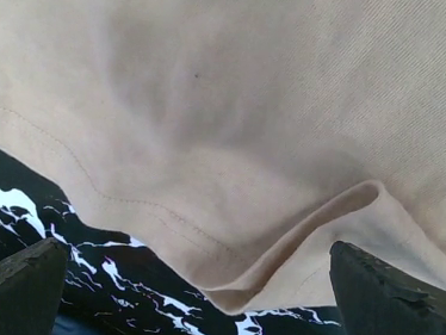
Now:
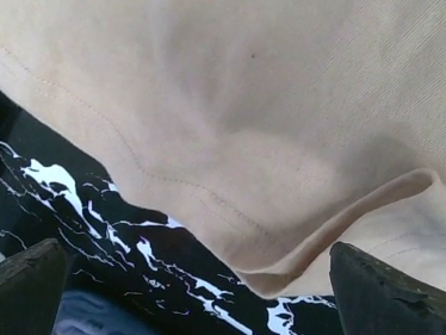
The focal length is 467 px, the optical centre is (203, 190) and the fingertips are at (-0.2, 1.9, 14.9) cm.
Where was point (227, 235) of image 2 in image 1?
[188, 253]
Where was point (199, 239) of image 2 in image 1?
[161, 257]
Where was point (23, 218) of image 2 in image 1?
out of view
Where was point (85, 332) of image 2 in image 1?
out of view
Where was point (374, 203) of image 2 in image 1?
[327, 216]
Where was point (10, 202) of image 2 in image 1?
out of view
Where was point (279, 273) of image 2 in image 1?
[241, 289]
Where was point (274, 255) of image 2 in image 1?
[236, 271]
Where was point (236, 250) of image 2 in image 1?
[198, 268]
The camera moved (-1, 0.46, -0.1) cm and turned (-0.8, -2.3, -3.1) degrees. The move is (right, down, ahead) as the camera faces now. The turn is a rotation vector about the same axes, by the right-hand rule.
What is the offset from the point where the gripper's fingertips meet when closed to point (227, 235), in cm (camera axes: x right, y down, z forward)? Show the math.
Same point in image 1: (188, 253)
Lens distortion: small
Corrected for the turn = (188, 253) rotated by (0.8, 2.3, 3.1) degrees = (204, 246)
Parallax in x = 204 − 227 = -23 px
Pixels from centre = 204 − 203 = 1 px
Depth = (focal length × move right − pixels from centre × move ahead) ÷ parallax = (467 × (-1) − 1 × (-0.1)) ÷ (-23) = (-467 − (-0.1)) ÷ (-23) = -466.9 ÷ (-23) = 20.3 cm
Right of the camera = (x − centre x) × depth ÷ focal length = (227 − 203) × 20.3 ÷ 467 = 1.0 cm
Down from the camera = (y − centre y) × depth ÷ focal length = (235 − 190) × 20.3 ÷ 467 = 2.0 cm
From the fingertips = (right, down, depth) − fingertips = (1.0, 2.0, 20.3) − (-0.2, 1.9, 14.9) = (1.2, 0.1, 5.4) cm
If I closed now, would that point be between the fingertips? no
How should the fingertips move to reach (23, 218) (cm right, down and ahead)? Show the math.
Same point in image 1: out of view, so can't triangulate
Depth ≈ 29.4 cm
Right of the camera = (x − centre x) × depth ÷ focal length = (23 − 203) × 29.4 ÷ 467 = -11.3 cm
Down from the camera = (y − centre y) × depth ÷ focal length = (218 − 190) × 29.4 ÷ 467 = 1.8 cm
From the fingertips = (right, down, depth) − fingertips = (-11.3, 1.8, 29.4) − (-0.2, 1.9, 14.9) = (-11.1, -0.1, 14.5) cm
If I closed now, would that point be between the fingertips? no
